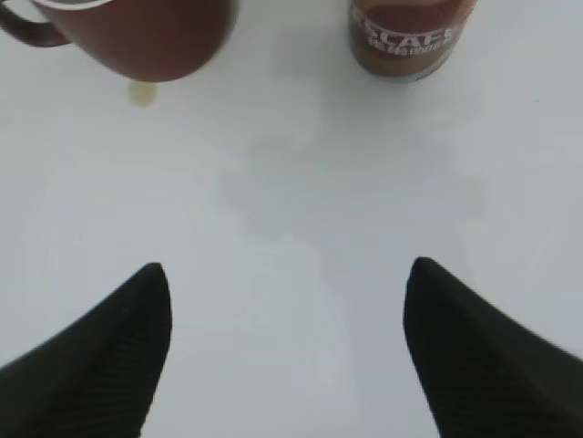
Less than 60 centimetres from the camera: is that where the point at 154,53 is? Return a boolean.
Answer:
true
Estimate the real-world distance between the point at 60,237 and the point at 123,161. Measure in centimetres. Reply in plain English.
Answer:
A straight line from the point at 60,237 to the point at 123,161 would be 5.9 centimetres long.
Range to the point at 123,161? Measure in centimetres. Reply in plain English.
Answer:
In camera coordinates, the point at 123,161 has a depth of 26.3 centimetres.
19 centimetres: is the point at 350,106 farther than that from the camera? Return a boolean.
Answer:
true
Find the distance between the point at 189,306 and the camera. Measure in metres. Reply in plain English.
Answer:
The point at 189,306 is at a depth of 0.253 metres.
